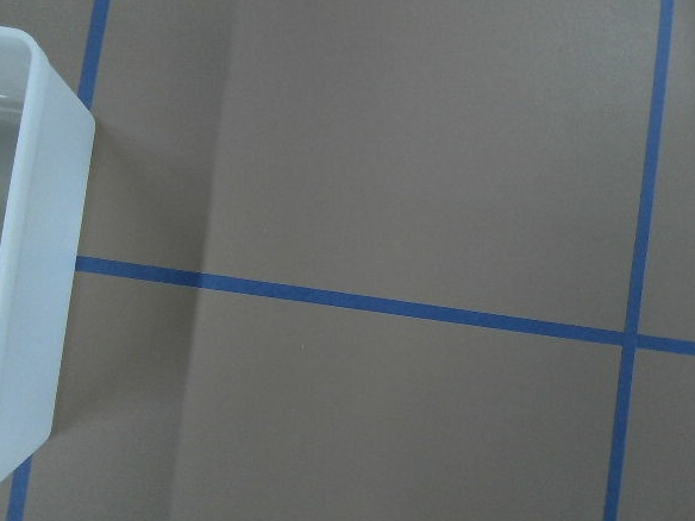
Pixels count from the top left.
Operator: How far away does pixel (199, 508) sit from the point where this was shot?
a: 369 mm
b: 786 mm
Robot: a: 369 mm
Operator: Can you tell how far pixel (52, 43) is from the camera?
a: 722 mm
b: 372 mm
Robot: b: 372 mm
Operator: Estimate how far from the lens pixel (676, 203) is.
a: 184 mm
b: 404 mm
c: 1947 mm
d: 887 mm
Robot: b: 404 mm
Operator: Camera-to-pixel (7, 333) range?
a: 1238 mm
b: 281 mm
c: 134 mm
d: 590 mm
Robot: b: 281 mm
Operator: What's the depth of pixel (369, 514) in this frame?
a: 378 mm
b: 207 mm
c: 688 mm
d: 1254 mm
Robot: a: 378 mm
